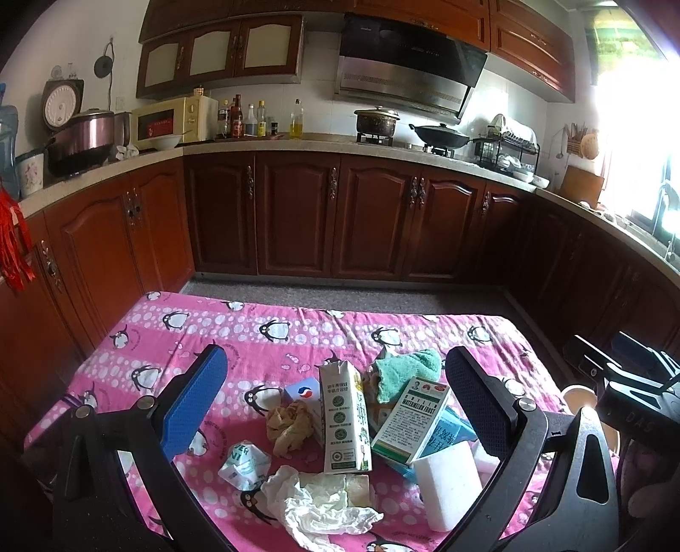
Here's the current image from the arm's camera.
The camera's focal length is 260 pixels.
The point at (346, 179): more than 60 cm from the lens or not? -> yes
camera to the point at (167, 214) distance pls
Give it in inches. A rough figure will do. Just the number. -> 39
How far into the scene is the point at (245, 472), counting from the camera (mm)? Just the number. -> 191
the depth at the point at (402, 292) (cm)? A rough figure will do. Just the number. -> 151
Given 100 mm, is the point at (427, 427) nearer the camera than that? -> no
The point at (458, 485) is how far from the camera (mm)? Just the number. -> 168
